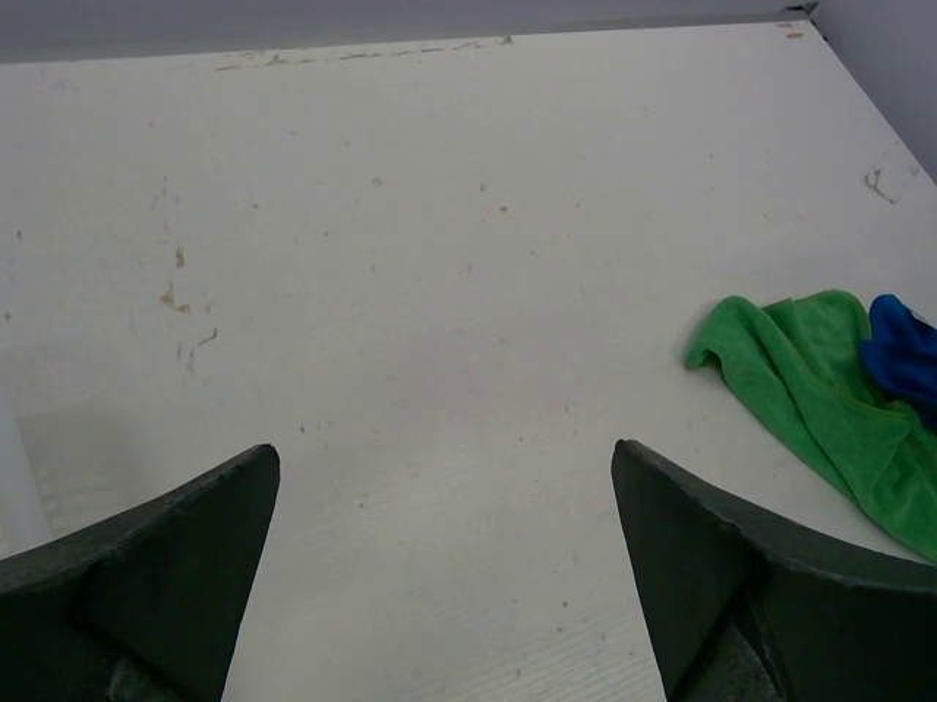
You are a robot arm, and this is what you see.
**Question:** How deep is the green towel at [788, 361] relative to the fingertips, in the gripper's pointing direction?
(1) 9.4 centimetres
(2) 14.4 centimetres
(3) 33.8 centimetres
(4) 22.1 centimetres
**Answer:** 4

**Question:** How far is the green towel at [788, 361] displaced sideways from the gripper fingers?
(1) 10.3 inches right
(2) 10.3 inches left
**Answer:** 1

